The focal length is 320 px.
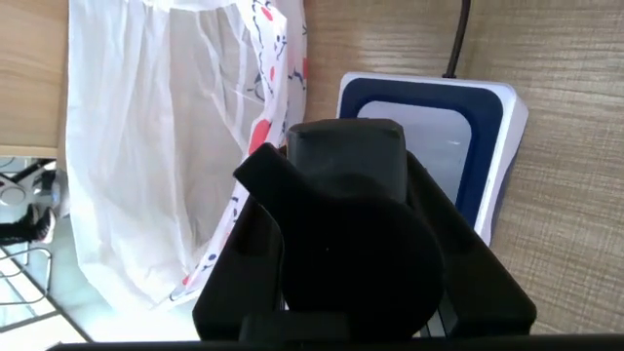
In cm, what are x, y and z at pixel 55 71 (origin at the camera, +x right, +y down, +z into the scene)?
(-46.0, -18.5, 56.6)

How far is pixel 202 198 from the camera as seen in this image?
358 millimetres

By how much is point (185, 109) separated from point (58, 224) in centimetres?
267.8

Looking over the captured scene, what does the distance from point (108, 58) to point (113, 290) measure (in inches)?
8.66

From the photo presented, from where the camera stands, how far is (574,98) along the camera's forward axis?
0.180 m

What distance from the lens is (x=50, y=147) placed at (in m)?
0.594

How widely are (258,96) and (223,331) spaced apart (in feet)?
0.884

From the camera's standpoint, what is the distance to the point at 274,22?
0.215 metres

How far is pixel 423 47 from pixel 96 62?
11.61 inches

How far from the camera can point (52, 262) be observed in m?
2.405

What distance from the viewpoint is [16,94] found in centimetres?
53.6

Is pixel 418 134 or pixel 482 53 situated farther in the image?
pixel 482 53

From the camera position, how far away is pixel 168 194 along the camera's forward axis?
0.358 m

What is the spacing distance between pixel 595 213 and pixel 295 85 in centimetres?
20.4

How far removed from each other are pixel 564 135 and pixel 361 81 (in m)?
0.121

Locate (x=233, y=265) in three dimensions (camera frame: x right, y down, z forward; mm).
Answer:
(-20, 23, 82)

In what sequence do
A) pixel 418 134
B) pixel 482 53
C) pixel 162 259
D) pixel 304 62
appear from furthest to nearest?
pixel 162 259
pixel 304 62
pixel 482 53
pixel 418 134

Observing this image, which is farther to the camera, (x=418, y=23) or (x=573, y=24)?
(x=418, y=23)

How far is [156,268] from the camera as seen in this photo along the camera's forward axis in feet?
1.062

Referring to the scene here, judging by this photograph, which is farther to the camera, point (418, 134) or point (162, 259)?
point (162, 259)

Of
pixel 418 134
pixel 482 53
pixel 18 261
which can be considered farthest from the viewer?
pixel 18 261

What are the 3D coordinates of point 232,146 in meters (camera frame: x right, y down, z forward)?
(-0.083, -0.029, 0.333)

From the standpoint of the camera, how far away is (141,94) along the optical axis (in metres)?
0.330
